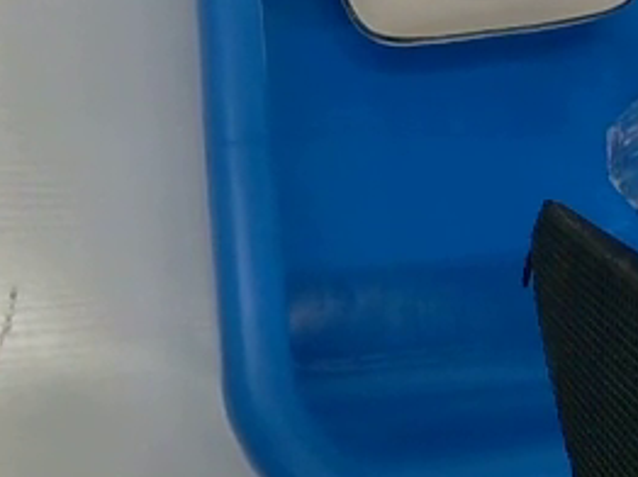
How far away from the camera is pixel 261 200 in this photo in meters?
0.29

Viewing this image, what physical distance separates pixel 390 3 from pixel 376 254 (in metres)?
0.12

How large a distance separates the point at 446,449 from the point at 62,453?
17.1 centimetres

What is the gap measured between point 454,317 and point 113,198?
0.17m

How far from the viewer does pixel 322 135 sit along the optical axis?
0.45 m

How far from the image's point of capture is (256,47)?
30.0 cm

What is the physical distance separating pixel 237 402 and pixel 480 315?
7.90 inches

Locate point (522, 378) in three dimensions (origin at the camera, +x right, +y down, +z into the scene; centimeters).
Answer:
(9.3, 6.2, 45.1)

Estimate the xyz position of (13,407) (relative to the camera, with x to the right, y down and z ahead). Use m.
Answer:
(-0.124, 0.068, 0.397)

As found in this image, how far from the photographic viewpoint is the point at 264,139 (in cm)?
29.5

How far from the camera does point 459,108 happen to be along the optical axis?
1.554ft

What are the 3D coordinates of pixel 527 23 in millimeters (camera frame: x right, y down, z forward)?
(96, -99, 435)

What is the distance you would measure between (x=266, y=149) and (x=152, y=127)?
0.15 meters

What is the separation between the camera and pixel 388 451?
0.30 metres

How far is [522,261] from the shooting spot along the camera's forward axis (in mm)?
469

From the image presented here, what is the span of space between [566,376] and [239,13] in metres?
0.20

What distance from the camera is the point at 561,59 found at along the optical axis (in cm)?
49.5

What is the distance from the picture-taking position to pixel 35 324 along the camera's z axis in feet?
1.32
